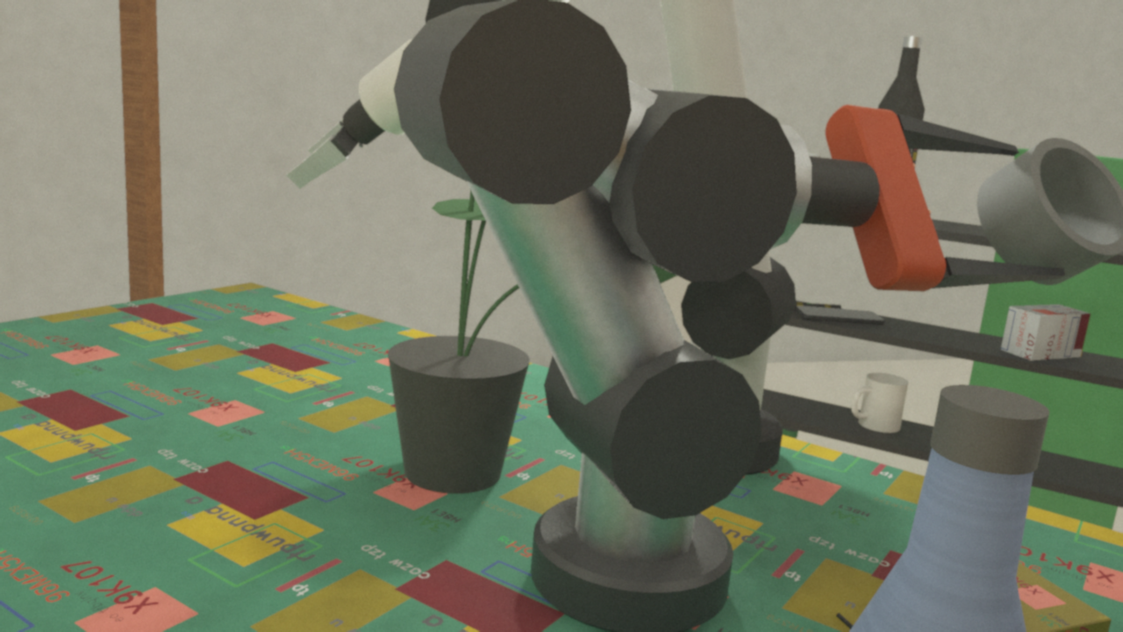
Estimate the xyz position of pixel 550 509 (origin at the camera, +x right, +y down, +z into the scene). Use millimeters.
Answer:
(-7, 129, 620)

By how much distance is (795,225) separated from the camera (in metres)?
0.530

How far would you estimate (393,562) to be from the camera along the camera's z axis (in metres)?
0.606

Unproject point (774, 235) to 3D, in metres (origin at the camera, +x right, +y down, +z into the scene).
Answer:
(0.115, -0.043, 0.500)

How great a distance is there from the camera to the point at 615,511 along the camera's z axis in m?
0.557

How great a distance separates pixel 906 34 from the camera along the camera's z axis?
12.686ft

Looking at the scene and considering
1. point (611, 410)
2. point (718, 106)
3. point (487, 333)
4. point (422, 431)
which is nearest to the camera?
point (718, 106)

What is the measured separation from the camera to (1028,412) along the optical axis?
0.270 meters

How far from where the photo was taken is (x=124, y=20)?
193.6 centimetres

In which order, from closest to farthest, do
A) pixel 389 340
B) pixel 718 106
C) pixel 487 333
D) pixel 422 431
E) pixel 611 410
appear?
pixel 718 106, pixel 611 410, pixel 422 431, pixel 389 340, pixel 487 333

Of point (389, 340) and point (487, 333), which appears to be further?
point (487, 333)

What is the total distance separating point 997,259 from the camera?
7.601 feet

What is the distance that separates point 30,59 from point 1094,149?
4.383m

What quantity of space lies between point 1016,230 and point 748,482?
28.7 centimetres

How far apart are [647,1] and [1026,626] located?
10.679ft

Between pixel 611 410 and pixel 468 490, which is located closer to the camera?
pixel 611 410

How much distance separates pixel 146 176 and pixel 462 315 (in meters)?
1.541

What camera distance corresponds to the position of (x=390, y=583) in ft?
1.906

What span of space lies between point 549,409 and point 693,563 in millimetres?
132

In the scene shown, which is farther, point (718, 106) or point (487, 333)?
point (487, 333)

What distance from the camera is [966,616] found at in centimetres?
27.5

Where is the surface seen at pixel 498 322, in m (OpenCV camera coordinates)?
(-0.246, 0.026, 3.651)

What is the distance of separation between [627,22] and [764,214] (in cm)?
317.9
